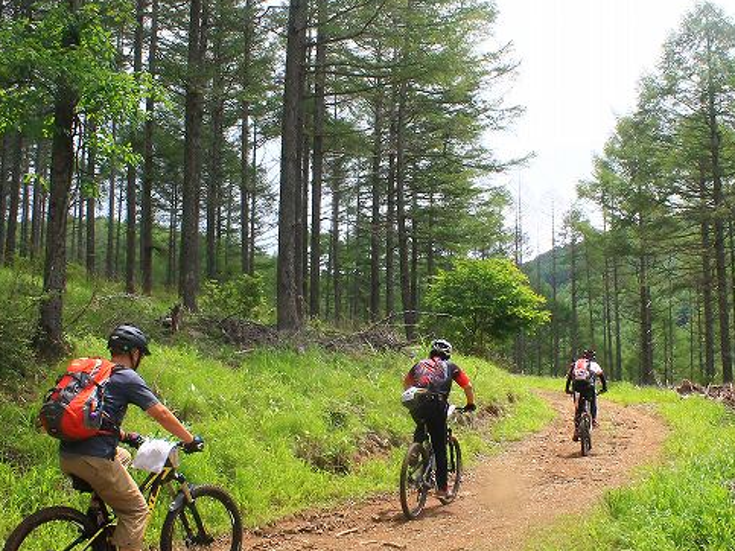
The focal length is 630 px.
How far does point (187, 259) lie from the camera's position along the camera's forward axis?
1613 cm

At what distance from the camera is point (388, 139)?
23.8m

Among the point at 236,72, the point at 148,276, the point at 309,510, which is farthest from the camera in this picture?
the point at 148,276

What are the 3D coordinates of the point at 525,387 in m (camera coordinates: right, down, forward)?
(4.84, 3.40, 18.88)

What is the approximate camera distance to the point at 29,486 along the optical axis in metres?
6.26

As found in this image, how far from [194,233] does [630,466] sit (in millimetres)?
11515

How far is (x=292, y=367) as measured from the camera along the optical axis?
36.5 ft

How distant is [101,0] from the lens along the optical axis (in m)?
9.69

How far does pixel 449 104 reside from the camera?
23.2 metres

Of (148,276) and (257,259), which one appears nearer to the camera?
(148,276)

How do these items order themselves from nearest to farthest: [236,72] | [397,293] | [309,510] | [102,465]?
[102,465] → [309,510] → [236,72] → [397,293]

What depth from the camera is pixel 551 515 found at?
7115 mm

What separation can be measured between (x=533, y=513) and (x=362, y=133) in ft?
53.5

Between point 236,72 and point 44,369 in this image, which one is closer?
point 44,369

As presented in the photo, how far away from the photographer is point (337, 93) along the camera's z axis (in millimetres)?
13434

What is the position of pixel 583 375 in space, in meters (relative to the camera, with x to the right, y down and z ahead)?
(4.05, 1.86, 11.54)

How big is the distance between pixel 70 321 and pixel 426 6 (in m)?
9.15

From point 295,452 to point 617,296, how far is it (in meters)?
42.8

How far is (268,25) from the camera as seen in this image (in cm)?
1594

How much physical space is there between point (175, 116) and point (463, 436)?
17.3 meters

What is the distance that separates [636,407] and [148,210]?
1744 centimetres

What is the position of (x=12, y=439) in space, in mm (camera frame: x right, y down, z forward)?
(-3687, 1708, 6789)

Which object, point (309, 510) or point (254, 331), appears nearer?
point (309, 510)
